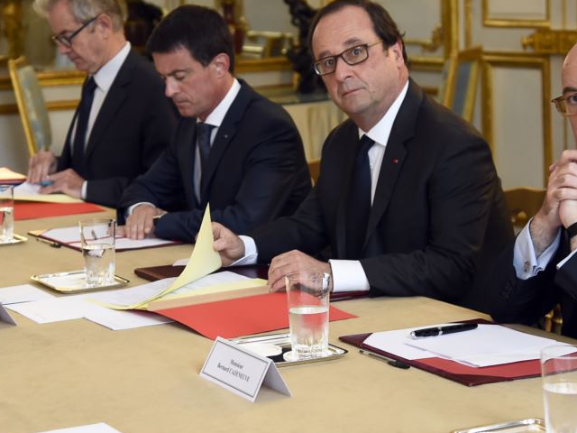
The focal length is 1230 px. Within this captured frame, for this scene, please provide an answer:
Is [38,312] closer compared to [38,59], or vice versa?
[38,312]

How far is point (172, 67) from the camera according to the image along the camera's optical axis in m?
3.52

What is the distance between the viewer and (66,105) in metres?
7.22

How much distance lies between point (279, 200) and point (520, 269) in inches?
49.0

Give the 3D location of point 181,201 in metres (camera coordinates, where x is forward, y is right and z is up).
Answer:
(3.97, -0.34, 0.05)

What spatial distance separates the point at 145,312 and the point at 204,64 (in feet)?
4.30

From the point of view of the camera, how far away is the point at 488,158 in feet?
9.25

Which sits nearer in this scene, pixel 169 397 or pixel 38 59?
pixel 169 397

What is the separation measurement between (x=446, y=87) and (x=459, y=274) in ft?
12.1

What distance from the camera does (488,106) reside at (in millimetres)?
6614

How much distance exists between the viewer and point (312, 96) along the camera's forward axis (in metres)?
7.12

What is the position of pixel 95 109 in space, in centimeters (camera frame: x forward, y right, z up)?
(450, -71, 39)

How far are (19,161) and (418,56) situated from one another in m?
2.40

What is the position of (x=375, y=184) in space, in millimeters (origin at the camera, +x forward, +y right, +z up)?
(2903, 205, 75)

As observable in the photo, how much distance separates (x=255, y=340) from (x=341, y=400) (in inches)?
13.9

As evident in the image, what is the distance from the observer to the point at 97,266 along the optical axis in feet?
8.51

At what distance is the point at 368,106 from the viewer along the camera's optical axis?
9.44ft

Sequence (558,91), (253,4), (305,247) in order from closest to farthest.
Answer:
(305,247)
(558,91)
(253,4)

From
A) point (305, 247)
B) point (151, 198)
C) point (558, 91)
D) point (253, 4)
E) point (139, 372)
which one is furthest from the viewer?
point (253, 4)

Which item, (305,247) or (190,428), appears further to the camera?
(305,247)

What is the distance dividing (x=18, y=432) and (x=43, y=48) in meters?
6.51

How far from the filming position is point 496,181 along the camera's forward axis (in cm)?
286

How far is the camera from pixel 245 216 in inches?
133
